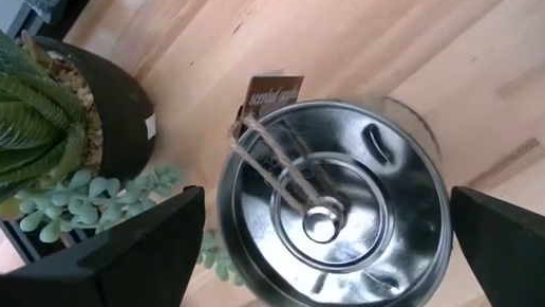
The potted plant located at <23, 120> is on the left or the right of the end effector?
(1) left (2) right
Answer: 1
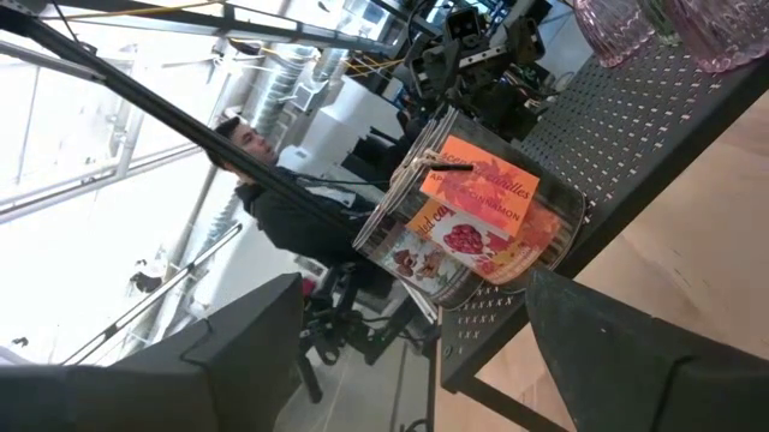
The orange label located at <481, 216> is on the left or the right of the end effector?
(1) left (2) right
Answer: 2
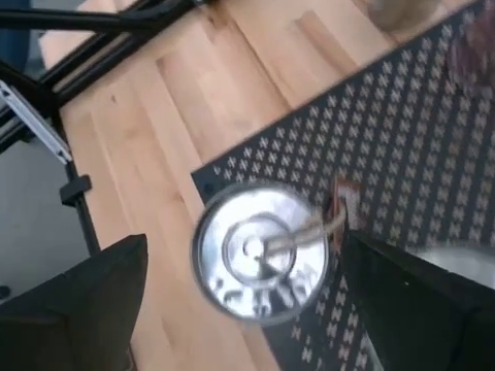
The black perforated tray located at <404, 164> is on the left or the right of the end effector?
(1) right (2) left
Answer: 1
